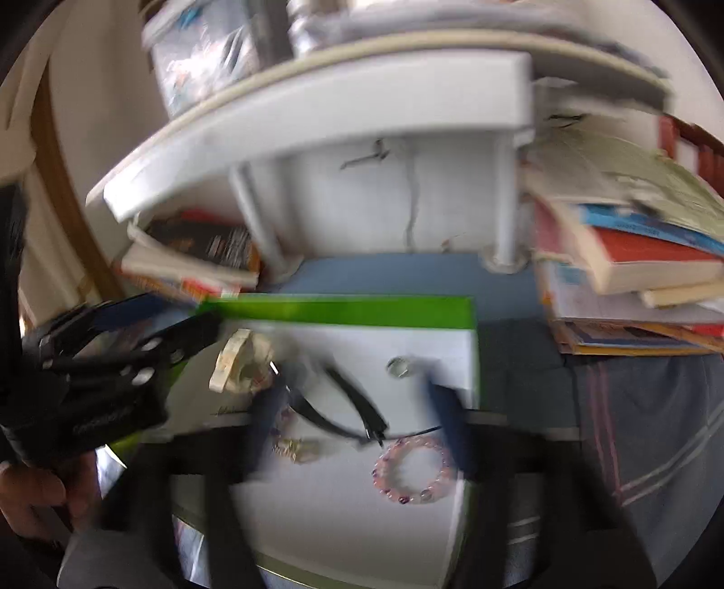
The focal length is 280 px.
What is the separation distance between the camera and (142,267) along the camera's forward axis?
312 mm

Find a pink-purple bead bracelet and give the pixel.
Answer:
(414, 469)

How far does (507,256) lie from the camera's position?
0.326 meters

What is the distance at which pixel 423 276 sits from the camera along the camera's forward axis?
37.2 cm

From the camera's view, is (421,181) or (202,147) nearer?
(202,147)

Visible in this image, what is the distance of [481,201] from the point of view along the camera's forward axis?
13.91 inches

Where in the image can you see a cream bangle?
[233,362]

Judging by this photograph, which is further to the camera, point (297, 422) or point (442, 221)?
point (442, 221)

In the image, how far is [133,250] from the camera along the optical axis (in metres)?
0.314

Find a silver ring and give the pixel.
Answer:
[398,366]

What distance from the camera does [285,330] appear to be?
0.275 meters

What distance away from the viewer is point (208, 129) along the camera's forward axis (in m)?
0.093

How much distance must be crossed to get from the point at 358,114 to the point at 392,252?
1.234 feet

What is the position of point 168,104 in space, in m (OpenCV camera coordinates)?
(-0.213, -0.213, 0.203)

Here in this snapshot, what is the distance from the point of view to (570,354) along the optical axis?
19.9cm

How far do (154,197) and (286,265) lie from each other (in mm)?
323

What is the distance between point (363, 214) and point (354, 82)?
352 millimetres

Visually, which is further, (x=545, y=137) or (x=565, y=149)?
(x=545, y=137)

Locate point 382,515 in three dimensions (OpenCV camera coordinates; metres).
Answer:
(0.017, 0.154, 0.149)

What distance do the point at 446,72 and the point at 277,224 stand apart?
16.09 inches
